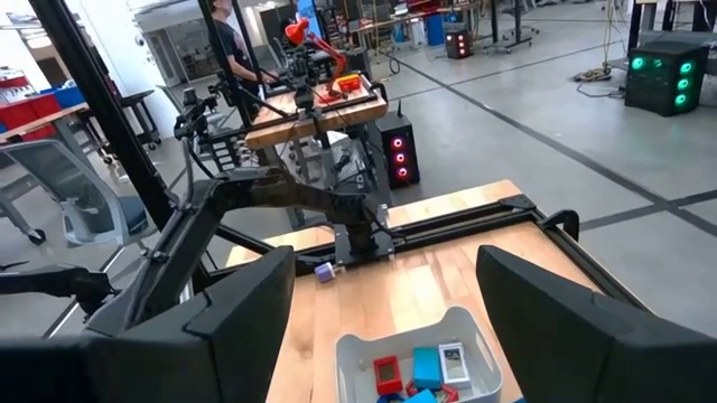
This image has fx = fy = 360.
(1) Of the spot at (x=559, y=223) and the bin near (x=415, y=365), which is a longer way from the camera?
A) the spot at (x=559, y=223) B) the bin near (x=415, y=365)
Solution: A
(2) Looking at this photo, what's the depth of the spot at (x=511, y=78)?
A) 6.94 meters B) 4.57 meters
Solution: B
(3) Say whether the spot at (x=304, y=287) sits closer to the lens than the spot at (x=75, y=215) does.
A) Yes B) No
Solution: A
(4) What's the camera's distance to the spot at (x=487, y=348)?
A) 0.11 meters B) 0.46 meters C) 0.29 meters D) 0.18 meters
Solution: B
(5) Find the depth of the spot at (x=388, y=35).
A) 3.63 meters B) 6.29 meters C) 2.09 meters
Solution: B
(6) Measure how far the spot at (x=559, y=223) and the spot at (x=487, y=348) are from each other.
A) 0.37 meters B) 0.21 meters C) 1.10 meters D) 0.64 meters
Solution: A
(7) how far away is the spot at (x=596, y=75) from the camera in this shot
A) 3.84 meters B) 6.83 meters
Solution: A
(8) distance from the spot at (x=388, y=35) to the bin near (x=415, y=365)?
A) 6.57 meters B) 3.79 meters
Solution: A
